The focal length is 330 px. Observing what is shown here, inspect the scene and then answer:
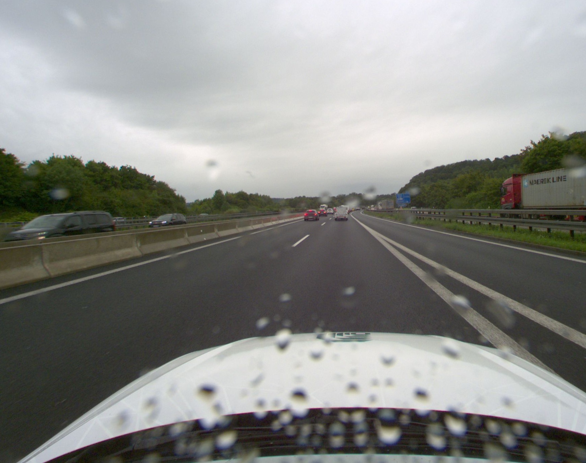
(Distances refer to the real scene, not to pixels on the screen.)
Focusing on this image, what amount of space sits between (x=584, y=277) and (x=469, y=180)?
2569 inches

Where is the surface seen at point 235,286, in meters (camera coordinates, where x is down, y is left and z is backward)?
(1.07, 1.08, -6.87)

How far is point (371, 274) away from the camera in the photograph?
7466 millimetres

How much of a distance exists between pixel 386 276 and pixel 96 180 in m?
79.2

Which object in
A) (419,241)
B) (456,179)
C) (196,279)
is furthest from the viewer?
(456,179)

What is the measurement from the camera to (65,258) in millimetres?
9365

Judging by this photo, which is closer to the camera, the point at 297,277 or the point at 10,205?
the point at 297,277

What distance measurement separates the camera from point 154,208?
80486 millimetres

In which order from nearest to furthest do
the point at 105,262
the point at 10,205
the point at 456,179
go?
the point at 105,262 < the point at 10,205 < the point at 456,179

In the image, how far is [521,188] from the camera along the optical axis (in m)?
23.8

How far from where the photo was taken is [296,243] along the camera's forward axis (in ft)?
49.4

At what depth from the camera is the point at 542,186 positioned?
21.0 meters

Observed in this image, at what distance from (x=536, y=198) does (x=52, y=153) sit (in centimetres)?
8019

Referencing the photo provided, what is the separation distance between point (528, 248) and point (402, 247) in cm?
458

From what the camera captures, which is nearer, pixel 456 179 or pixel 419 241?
pixel 419 241

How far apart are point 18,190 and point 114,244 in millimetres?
51478

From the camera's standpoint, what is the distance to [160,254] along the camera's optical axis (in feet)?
40.9

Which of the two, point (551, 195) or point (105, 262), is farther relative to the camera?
point (551, 195)

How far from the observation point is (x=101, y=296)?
6.64 m

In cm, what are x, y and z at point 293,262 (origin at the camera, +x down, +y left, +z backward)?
(87, -10, -969)

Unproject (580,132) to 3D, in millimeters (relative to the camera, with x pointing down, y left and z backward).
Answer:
(-11465, -34314, -33994)

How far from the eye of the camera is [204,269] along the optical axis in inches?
357

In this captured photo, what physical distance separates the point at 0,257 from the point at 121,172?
83419 millimetres
